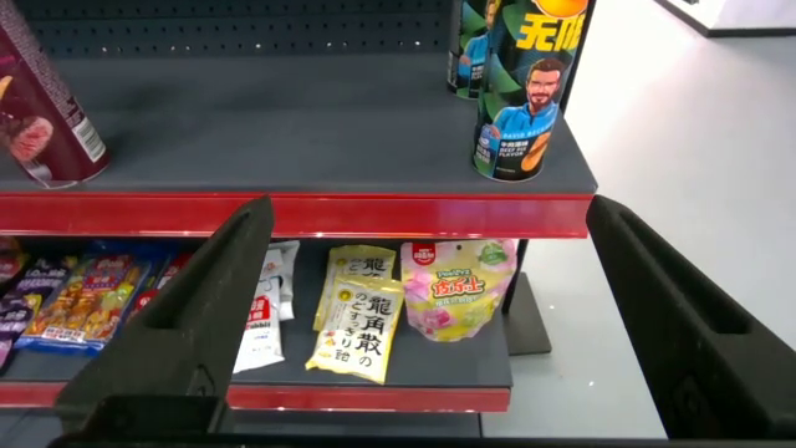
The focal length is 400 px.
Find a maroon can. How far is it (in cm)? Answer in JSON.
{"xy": [54, 143], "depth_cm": 33.3}
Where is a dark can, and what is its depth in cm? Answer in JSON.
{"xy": [535, 35], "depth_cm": 27.4}
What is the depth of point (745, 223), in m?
1.716
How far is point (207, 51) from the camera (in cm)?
55.6
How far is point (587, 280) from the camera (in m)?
1.519
